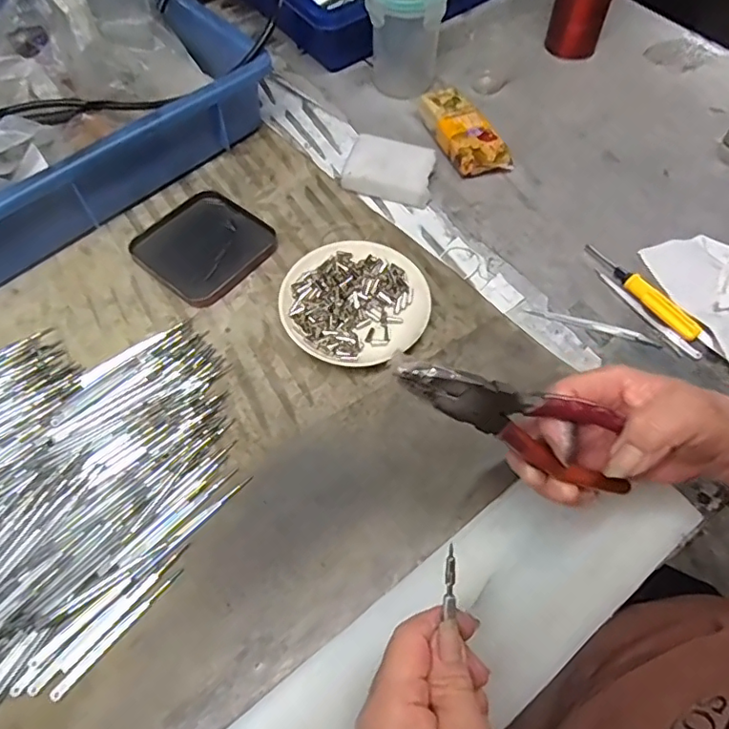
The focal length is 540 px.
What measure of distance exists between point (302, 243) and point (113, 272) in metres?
0.166

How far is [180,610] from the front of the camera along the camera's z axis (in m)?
0.342

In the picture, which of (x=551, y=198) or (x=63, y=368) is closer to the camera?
(x=63, y=368)

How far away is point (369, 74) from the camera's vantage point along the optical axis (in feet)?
1.980

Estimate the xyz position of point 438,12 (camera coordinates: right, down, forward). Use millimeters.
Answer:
(70, -334, 518)

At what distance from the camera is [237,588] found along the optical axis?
0.347 m

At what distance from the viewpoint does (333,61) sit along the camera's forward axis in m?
0.599

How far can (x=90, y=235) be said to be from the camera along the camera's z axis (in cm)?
49.5

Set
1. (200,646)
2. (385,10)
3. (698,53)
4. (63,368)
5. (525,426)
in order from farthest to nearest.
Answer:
(698,53) → (385,10) → (63,368) → (200,646) → (525,426)

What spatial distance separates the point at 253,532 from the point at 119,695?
116mm

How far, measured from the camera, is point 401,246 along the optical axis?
19.32 inches

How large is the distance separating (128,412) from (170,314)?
0.103 meters

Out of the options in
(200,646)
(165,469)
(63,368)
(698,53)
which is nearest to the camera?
(200,646)

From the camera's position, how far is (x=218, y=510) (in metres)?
0.372

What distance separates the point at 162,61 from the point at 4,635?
49.1cm

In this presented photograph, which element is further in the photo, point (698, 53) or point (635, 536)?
point (698, 53)

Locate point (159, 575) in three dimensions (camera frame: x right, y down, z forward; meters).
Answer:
(-0.131, 0.135, 0.348)

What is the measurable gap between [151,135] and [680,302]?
1.540 feet

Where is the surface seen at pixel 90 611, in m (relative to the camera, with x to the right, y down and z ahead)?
(-0.169, 0.152, 0.335)

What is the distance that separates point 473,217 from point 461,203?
0.072ft

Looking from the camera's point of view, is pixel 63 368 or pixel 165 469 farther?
pixel 63 368

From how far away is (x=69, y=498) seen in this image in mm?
350

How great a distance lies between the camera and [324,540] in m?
0.363
